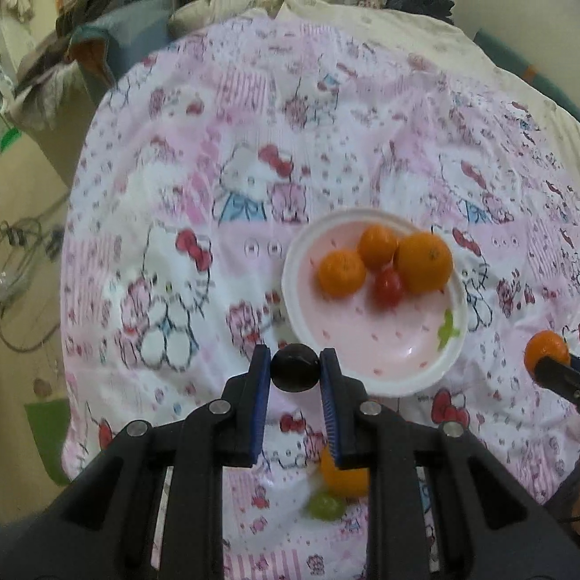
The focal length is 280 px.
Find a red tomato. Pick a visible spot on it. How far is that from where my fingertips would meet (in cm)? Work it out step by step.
Where the fingertips would meet: at (292, 358), depth ≈ 13.1 cm
Red tomato: at (388, 289), depth ≈ 25.5 cm
Ahead = object depth - fingertip depth = 25.5 - 13.1 = 12.4 cm
Right of the fingertips ≈ 9.2 cm
Down from the fingertips ≈ -3.2 cm
Straight-line distance = √(ahead² + right² + down²) = √(12.4² + 9.2² + (-3.2)²) = 15.8 cm
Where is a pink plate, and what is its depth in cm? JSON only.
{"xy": [407, 352], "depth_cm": 25.2}
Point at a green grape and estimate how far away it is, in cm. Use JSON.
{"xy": [324, 507], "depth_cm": 16.9}
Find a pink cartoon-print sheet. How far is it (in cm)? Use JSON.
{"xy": [185, 267], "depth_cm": 23.4}
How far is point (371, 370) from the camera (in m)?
0.233
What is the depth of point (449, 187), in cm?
34.5
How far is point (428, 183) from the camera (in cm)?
34.0
